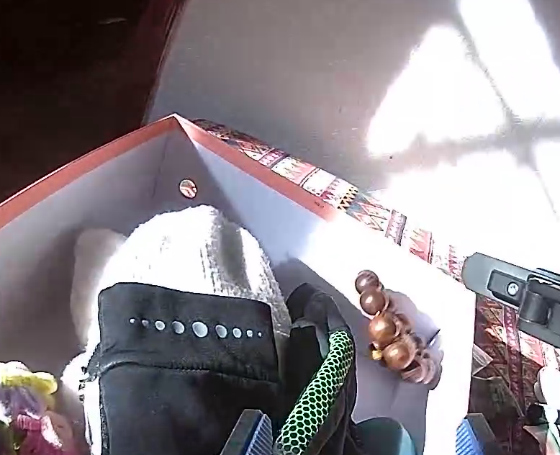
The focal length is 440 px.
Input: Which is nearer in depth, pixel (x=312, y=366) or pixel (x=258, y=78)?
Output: pixel (x=312, y=366)
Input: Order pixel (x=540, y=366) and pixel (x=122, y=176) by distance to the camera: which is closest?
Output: pixel (x=122, y=176)
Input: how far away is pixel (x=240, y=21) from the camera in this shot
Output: 739 millimetres
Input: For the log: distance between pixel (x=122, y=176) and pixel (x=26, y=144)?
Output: 1101 millimetres
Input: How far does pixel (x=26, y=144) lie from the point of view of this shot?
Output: 1201 millimetres
